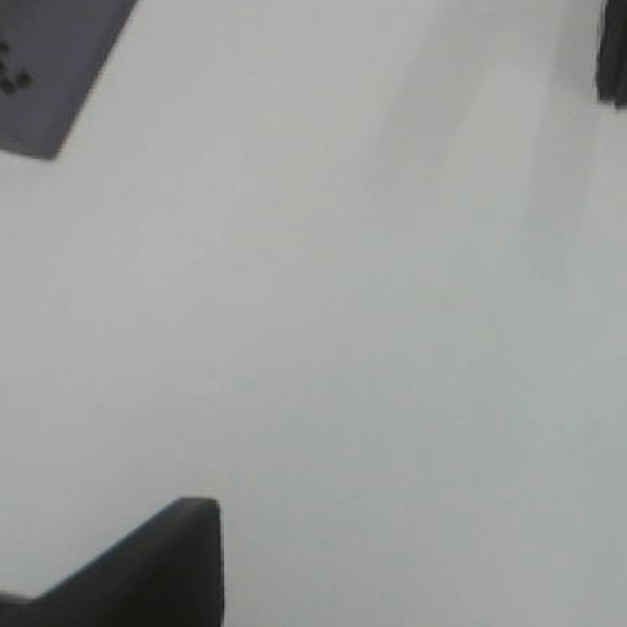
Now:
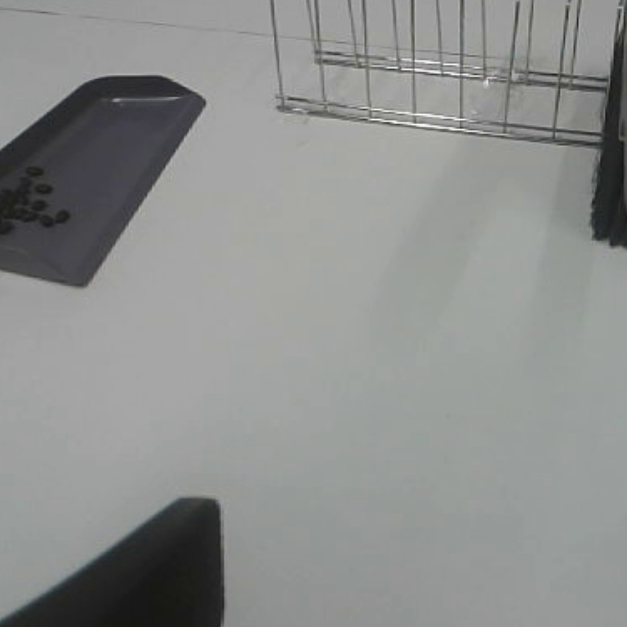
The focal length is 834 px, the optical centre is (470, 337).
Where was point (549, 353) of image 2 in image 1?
[548, 231]
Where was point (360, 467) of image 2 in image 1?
[352, 355]
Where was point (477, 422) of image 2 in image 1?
[472, 306]
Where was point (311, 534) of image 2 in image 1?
[305, 425]
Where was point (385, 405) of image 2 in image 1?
[376, 289]
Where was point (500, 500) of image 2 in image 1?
[496, 389]
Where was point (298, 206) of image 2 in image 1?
[277, 64]
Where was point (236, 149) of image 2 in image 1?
out of view
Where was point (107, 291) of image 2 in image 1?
[80, 165]
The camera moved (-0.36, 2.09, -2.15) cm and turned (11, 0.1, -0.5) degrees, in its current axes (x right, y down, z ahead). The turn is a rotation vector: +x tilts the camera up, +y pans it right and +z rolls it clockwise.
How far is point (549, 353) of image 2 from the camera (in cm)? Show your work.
Same point in image 1: (548, 231)
Lens distortion: small
With the camera's turn undone = (548, 231) rotated by (-11, -0.1, 0.5) degrees = (546, 392)
Parallax in y = 392 − 353 = 39 px
Pixels from centre = 392 − 337 = 55 px
Depth = (focal length × move down − pixels from centre × move ahead) / parallax = (834 × 2.09 − 55 × (-2.15)) / 39 = (1743.06 − (-118.25)) / 39 = 1861.31 / 39 = 47.7 cm
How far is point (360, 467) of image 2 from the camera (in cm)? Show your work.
Same point in image 1: (352, 355)
Lens distortion: small
With the camera's turn undone = (352, 355) rotated by (-11, -0.1, 0.5) degrees = (347, 517)
Parallax in y = 517 − 467 = 50 px
Pixels from centre = 517 − 337 = 180 px
Depth = (focal length × move down − pixels from centre × move ahead) / parallax = (834 × 2.09 − 180 × (-2.15)) / 50 = (1743.06 − (-387)) / 50 = 2130.06 / 50 = 42.6 cm
